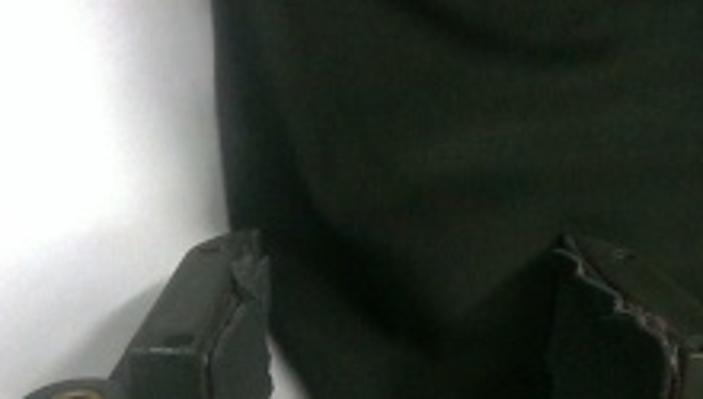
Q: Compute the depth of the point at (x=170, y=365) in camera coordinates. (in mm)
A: That's 71 mm.
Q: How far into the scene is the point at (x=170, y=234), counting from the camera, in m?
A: Estimated at 0.110 m.
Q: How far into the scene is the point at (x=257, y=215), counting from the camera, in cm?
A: 11.6 cm.
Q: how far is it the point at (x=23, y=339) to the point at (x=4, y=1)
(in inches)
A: Close to 2.7 in.
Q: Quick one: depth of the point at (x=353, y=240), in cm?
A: Close to 11.2 cm.
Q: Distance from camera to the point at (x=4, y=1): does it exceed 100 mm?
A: yes
